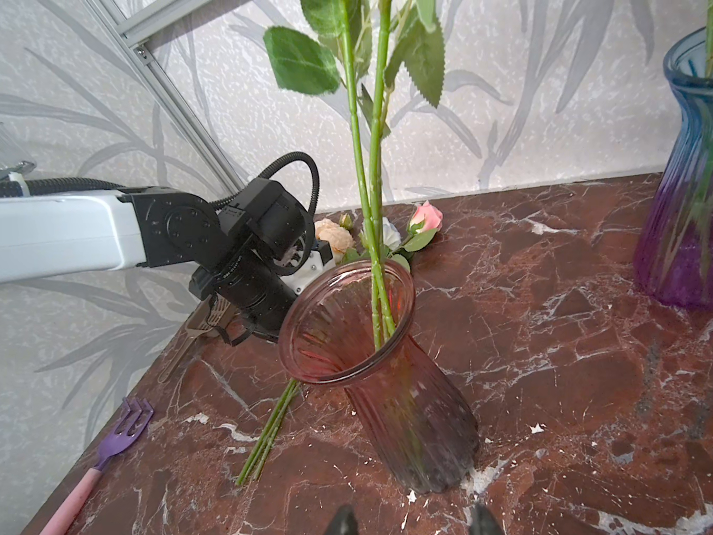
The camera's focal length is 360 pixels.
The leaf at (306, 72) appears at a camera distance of 7.6 in.
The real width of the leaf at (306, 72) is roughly 1.4 in.
